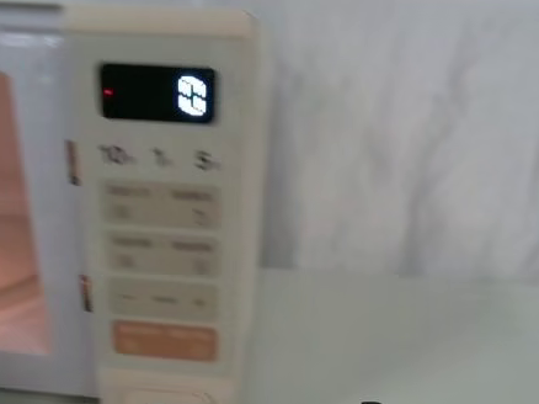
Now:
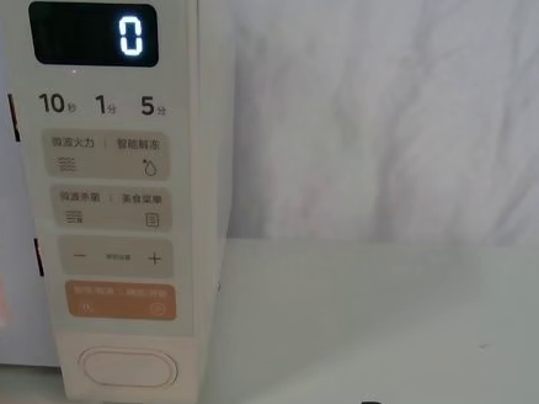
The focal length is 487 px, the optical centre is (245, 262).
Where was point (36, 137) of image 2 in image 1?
[94, 185]
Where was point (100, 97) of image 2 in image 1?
[157, 151]
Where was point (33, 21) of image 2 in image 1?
[100, 80]
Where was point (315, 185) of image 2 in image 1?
[344, 217]
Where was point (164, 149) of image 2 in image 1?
[216, 201]
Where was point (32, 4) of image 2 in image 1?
[100, 64]
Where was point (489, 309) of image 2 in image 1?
[520, 352]
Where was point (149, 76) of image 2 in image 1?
[206, 134]
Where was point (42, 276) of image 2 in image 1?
[88, 312]
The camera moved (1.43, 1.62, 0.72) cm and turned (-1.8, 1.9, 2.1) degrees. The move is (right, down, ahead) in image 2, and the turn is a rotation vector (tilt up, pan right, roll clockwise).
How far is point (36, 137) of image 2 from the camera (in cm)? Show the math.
Match in image 1: (94, 185)
Lens distortion: small
With the camera's turn undone = (94, 185) rotated by (1.8, -1.9, -2.1) degrees = (72, 174)
Disparity in y = 174 - 137 = 37 px
Pixels from centre = 174 - 262 = -88 px
Depth = (focal length · move down - pixels from centre · move ahead) / disparity = (487 · 1.62 - (-88) · 0.72) / 37 = (788.94 - (-63.36)) / 37 = 852.3 / 37 = 23.0 cm
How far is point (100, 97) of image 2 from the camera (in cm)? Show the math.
Match in image 1: (157, 151)
Lens distortion: small
With the camera's turn undone = (157, 151) rotated by (1.8, -1.9, -2.1) degrees = (135, 138)
Disparity in y = 138 - 97 = 41 px
Pixels from centre = 138 - 262 = -124 px
Depth = (focal length · move down - pixels from centre · move ahead) / disparity = (487 · 1.62 - (-124) · 0.72) / 41 = (788.94 - (-89.28)) / 41 = 878.22 / 41 = 21.4 cm
